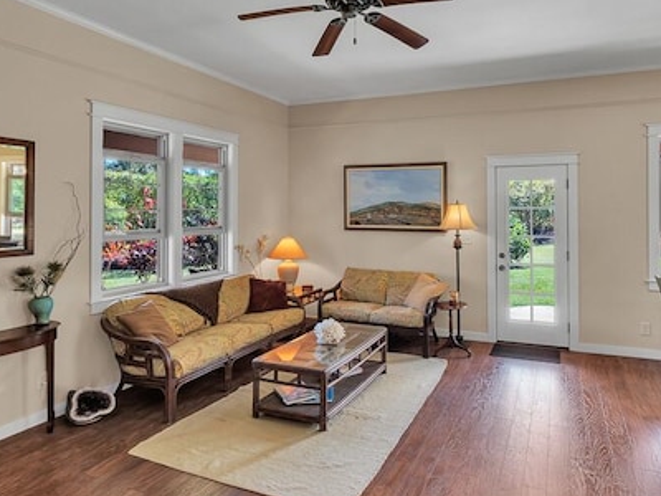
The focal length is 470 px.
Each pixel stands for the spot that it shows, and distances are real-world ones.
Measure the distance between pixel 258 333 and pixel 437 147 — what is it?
2835 mm

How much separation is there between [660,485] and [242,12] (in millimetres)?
4003

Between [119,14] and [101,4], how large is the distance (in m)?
0.17

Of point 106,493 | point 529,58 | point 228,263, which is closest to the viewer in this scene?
point 106,493

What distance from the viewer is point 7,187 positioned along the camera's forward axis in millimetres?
3458

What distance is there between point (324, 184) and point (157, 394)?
3054 mm

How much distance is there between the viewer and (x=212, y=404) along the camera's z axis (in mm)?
3854

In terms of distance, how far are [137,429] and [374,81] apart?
3.92 metres

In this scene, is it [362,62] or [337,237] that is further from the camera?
[337,237]

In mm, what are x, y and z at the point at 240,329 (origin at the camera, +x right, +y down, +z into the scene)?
(-764, 716, 4393)

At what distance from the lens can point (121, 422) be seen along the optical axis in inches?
145

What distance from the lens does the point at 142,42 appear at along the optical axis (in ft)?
13.8

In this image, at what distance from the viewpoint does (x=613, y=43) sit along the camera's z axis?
362 cm

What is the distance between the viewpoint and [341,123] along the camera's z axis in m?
5.88

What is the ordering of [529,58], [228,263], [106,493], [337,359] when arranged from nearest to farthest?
[106,493]
[337,359]
[529,58]
[228,263]

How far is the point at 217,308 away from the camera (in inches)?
186

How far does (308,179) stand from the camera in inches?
242

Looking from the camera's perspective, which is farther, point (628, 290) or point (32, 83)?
point (628, 290)

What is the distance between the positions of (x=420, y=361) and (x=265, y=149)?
3.13 m

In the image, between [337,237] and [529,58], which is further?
[337,237]

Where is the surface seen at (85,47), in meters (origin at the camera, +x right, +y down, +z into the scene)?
(-1.84, -1.55, 3.83)

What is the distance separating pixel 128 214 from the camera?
14.5 feet

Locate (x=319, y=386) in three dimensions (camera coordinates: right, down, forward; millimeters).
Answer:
(-46, 932, 3296)
